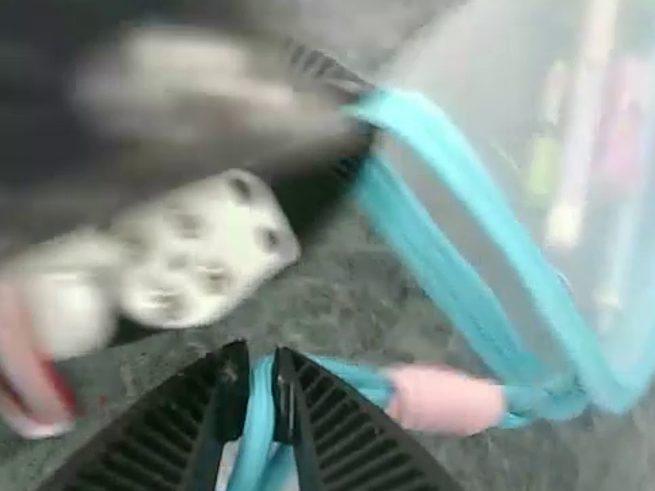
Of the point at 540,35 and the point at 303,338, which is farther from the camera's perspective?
the point at 540,35

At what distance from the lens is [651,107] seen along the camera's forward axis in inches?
11.29

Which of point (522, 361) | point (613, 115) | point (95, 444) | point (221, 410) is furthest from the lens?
point (613, 115)

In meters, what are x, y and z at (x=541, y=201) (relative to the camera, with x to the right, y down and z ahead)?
(0.085, -0.017, 0.249)

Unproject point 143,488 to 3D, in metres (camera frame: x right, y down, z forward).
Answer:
(-0.027, 0.036, 0.088)

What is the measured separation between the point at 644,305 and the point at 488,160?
0.09 metres

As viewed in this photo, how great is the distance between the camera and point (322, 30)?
0.26m

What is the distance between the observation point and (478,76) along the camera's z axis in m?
0.27

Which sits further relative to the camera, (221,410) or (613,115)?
(613,115)

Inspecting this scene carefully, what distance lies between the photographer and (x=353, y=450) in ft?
0.33

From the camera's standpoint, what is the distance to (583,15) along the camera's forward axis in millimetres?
291

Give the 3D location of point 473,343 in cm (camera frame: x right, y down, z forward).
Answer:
(5.9, 4.0, 24.7)

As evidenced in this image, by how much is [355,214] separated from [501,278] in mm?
62

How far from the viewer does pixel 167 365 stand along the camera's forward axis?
8.97 inches

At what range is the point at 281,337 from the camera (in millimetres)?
236

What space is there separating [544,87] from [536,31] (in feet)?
0.10

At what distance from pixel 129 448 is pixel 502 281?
0.16 meters

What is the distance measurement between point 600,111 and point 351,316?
0.453 feet

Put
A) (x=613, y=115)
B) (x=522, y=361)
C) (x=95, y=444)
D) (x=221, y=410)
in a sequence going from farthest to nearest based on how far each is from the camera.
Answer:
(x=613, y=115)
(x=522, y=361)
(x=221, y=410)
(x=95, y=444)

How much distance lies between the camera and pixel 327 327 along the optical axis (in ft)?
0.79

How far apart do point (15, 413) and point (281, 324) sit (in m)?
0.10

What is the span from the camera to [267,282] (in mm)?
238

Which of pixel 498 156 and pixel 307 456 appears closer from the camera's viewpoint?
pixel 307 456
